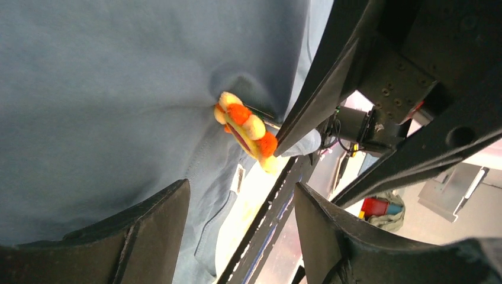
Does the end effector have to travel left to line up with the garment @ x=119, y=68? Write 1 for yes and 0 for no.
1
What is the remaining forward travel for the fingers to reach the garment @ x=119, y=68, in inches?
0.6 in
